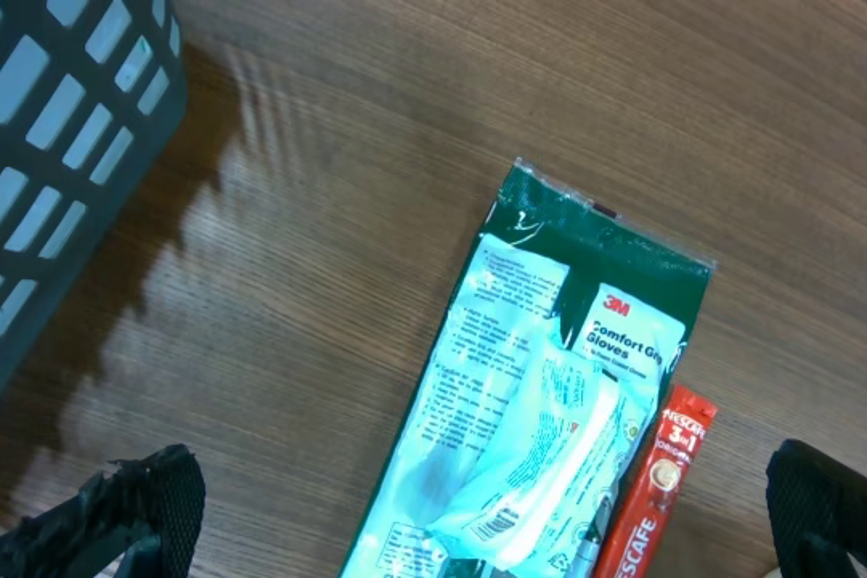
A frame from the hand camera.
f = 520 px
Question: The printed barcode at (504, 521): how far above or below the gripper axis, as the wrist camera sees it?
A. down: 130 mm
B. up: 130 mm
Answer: A. down: 130 mm

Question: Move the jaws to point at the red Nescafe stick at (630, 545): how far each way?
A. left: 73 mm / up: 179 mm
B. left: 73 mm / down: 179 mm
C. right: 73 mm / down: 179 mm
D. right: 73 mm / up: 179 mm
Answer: C. right: 73 mm / down: 179 mm

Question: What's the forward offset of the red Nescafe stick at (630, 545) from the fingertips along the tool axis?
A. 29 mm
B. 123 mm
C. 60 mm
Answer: B. 123 mm

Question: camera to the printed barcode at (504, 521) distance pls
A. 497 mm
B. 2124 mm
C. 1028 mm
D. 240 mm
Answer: D. 240 mm

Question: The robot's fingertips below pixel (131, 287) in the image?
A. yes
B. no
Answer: A. yes

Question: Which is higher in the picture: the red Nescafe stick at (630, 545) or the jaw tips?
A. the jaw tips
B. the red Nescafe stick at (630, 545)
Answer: A. the jaw tips

